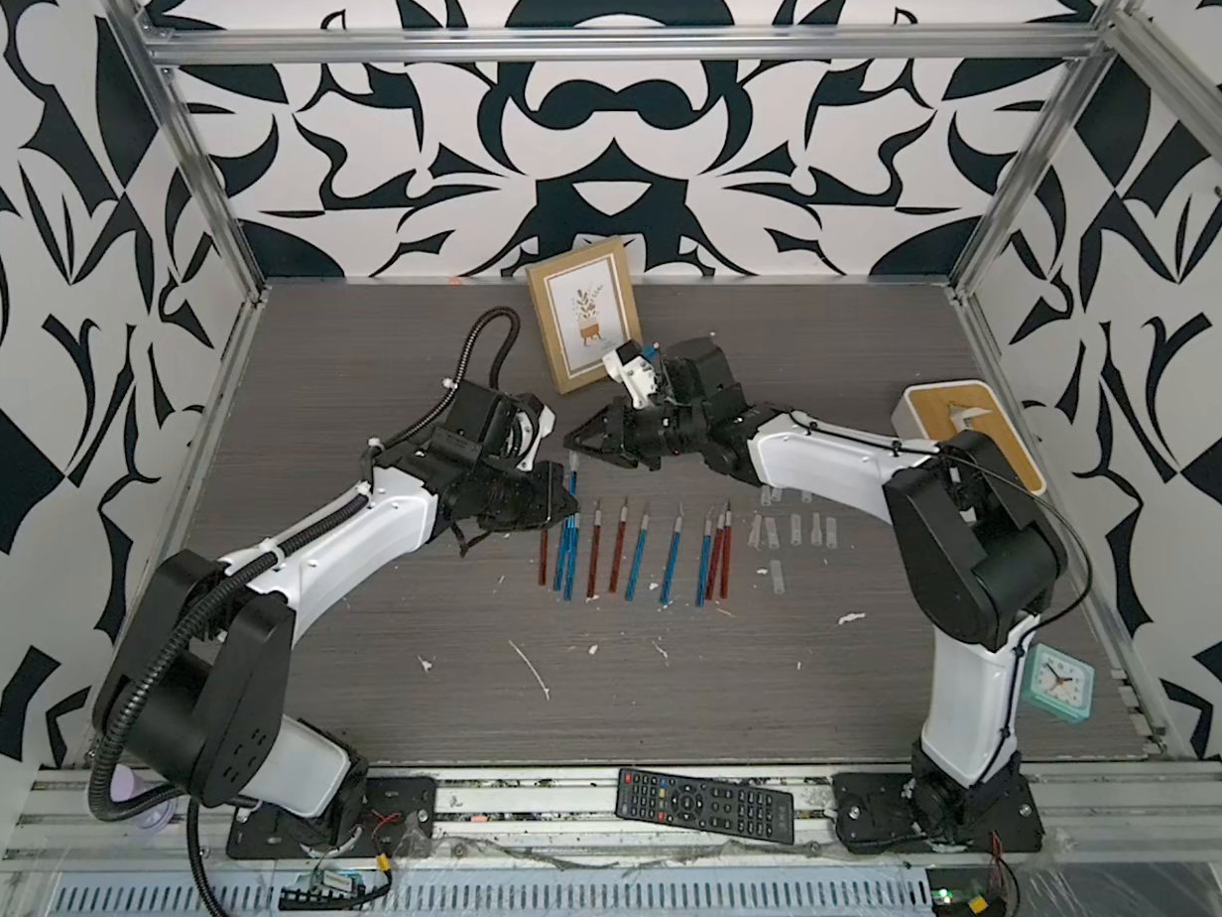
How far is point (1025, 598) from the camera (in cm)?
52.3
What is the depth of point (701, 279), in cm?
126.6
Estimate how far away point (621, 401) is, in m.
0.83
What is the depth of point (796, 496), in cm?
98.2
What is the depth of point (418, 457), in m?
0.66
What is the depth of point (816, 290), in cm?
124.6
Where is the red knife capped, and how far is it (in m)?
(614, 572), 0.922 m
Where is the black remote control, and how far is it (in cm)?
(651, 795), 76.1 cm
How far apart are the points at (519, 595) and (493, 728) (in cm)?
15.0
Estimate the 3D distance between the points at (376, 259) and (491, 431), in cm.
63.4
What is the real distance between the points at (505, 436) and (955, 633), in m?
0.41
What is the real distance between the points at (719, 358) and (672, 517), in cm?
28.3
